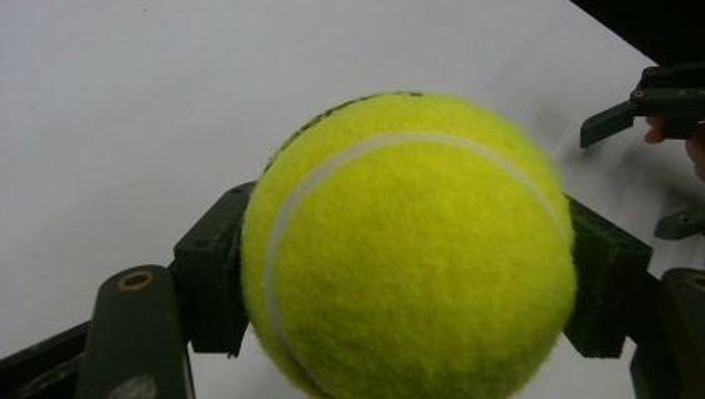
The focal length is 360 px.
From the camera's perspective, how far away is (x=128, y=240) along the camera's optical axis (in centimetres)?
19.3

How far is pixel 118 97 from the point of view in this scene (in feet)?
0.736

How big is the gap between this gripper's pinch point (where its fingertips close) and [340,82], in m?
0.188

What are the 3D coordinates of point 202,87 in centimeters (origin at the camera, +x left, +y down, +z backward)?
(10.2, -7.6, -24.2)

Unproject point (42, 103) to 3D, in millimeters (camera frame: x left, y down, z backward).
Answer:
(183, -57, -211)

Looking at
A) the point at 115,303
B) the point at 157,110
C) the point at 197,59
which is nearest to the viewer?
the point at 115,303

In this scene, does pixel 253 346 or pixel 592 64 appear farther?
pixel 592 64

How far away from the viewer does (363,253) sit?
0.146 ft

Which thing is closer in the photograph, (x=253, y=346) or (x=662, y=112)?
(x=253, y=346)

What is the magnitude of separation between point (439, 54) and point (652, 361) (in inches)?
11.62

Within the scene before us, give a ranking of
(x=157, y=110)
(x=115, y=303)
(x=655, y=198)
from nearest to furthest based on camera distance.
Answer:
(x=115, y=303)
(x=157, y=110)
(x=655, y=198)

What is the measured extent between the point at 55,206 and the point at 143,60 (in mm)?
110

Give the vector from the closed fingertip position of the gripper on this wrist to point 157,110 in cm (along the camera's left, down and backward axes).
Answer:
(13.4, -5.9, -11.6)

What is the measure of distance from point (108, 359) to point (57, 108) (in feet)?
0.749

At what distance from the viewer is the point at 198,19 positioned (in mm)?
264

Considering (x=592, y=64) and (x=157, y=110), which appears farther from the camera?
(x=592, y=64)

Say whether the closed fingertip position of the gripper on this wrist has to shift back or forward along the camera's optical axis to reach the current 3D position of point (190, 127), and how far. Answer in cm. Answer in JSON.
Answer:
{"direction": "forward", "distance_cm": 11.7}

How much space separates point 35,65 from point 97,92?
0.127ft

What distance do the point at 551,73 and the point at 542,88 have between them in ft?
0.083

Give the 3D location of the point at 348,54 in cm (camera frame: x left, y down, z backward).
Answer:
(0.4, -11.7, -28.8)

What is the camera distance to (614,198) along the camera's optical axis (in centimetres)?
29.8

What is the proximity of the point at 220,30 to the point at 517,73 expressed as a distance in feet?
0.850

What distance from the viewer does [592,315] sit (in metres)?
0.075

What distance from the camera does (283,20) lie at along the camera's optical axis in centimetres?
28.5

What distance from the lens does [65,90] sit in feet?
0.715

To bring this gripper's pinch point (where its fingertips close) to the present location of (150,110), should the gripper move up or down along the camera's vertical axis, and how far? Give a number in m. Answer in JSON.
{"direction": "up", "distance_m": 0.058}

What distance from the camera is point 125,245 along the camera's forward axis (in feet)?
0.629
